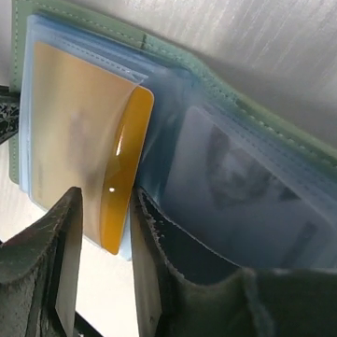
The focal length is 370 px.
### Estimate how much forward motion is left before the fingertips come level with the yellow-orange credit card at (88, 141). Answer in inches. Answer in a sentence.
Measured along the approach axis, the fingertips are short of the yellow-orange credit card at (88, 141) by 0.5 in.

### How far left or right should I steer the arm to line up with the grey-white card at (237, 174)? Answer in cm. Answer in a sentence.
The horizontal offset in the image from the tool tip to the grey-white card at (237, 174) is 4.3 cm right.

